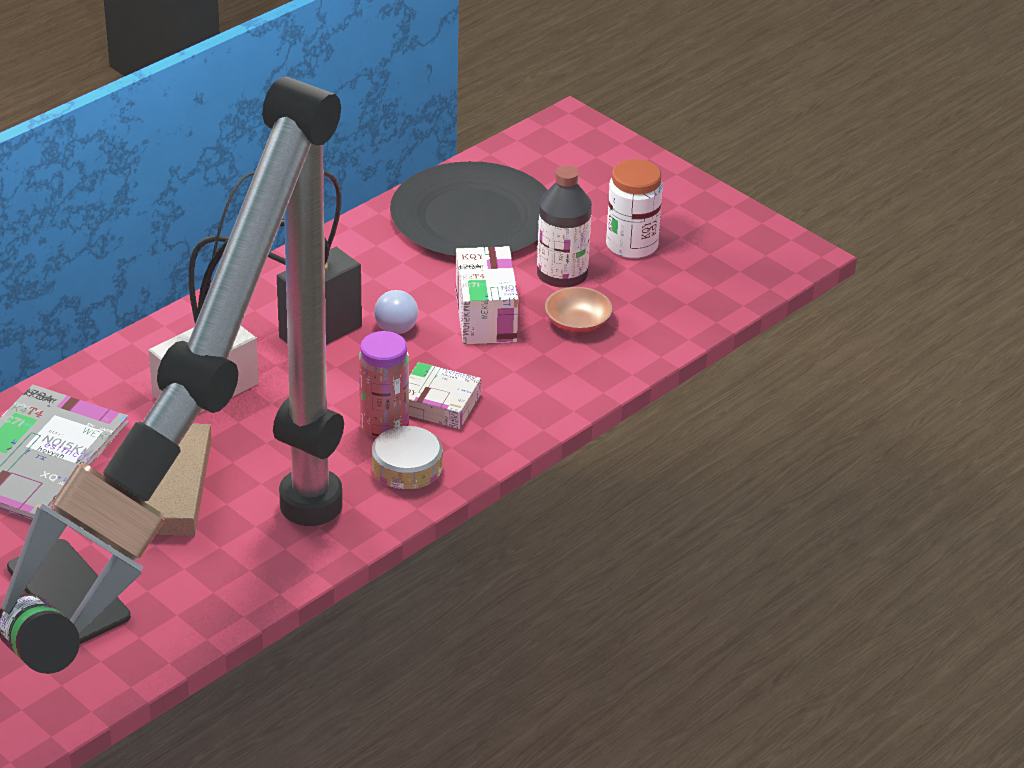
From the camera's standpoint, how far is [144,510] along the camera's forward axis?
2512mm

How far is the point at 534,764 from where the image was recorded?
385.0 centimetres

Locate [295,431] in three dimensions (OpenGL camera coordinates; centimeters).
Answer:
(-24.7, -5.4, -283.8)

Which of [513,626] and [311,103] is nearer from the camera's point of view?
[311,103]

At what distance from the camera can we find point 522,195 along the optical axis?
3.43 meters

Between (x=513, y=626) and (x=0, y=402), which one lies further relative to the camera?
(x=513, y=626)

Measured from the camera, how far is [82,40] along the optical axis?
545.2cm

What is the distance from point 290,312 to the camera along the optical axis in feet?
9.00

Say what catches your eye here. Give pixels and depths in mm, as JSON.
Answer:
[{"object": "jar", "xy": [634, 209], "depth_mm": 3284}]

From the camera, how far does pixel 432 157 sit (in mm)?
3900

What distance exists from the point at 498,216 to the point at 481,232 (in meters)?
0.04

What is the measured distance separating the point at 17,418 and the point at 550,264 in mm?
723

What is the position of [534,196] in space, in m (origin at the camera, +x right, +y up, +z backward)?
(0.031, 0.258, -3.427)

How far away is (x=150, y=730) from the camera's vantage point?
3.88 metres

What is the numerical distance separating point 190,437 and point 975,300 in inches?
87.84

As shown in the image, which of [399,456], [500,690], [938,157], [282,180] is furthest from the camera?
[938,157]

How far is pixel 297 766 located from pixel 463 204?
96.9cm

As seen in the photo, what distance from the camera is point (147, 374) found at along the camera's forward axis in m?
3.12
